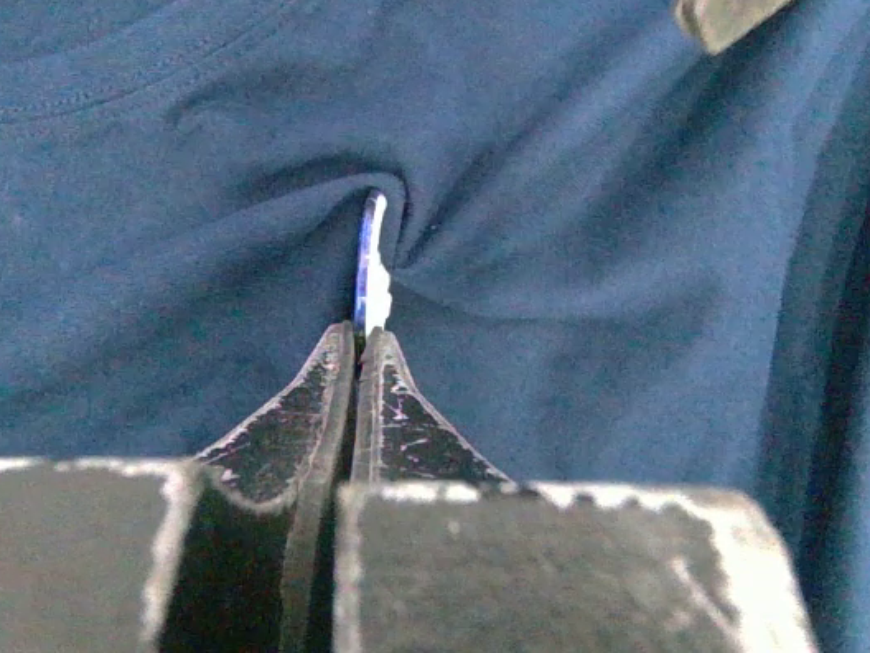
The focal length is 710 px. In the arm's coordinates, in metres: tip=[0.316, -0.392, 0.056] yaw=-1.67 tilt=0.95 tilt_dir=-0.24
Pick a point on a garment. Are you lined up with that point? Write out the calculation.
Garment: at (60, 124)
Spot straight below the gripper: (346, 336)
Error right in the image ~ -0.070 m
Error up in the image ~ 0.049 m
Image right, in the arm's axes = (cos(yaw), sin(yaw)) = (cos(-1.67), sin(-1.67)) = (-0.099, -0.995)
Image up, in the arm's axes = (-sin(yaw), cos(yaw)) = (0.995, -0.099)
Move = error right * image right + error up * image up = -0.070 * (-0.099, -0.995) + 0.049 * (0.995, -0.099) = (0.056, 0.065) m
Target = tip + move = (0.316, -0.392) + (0.056, 0.065) = (0.372, -0.327) m
Distance to move = sqrt(0.056**2 + 0.065**2) = 0.086 m
Lined up (within 0.02 m)? 0.086 >= 0.02, so no
